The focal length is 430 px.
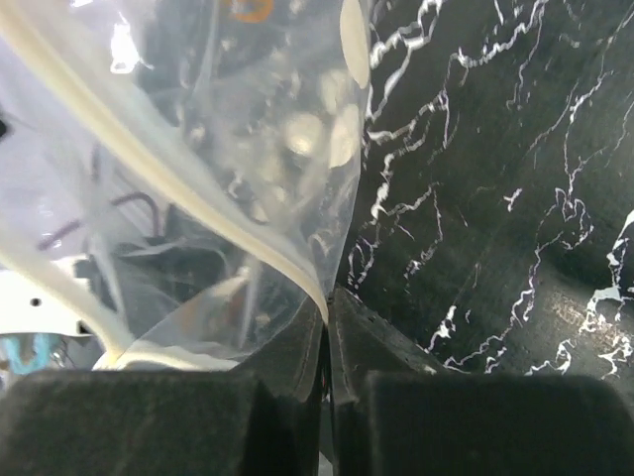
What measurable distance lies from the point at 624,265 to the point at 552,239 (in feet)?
0.138

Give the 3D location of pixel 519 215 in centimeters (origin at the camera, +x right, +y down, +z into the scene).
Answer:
(13.6, -1.5, 28.2)

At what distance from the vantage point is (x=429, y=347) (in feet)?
1.073

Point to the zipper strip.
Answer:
(158, 183)

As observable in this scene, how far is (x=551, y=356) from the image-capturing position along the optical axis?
0.273m

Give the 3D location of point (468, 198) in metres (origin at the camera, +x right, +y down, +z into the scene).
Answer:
(0.108, -0.028, 0.304)

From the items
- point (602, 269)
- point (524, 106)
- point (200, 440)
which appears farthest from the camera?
point (524, 106)

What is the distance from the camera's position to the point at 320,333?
0.339 feet

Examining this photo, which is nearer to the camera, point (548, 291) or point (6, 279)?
point (548, 291)

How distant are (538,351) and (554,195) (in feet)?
0.337

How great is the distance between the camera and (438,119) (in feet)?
1.037

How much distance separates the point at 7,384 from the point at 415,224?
748mm

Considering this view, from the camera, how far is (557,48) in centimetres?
26.4

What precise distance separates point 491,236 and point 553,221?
0.132 feet

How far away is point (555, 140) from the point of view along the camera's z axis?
0.267m

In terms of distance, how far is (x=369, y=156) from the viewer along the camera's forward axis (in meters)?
0.356

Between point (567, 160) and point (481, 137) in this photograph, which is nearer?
point (567, 160)

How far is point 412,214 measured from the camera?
332 mm
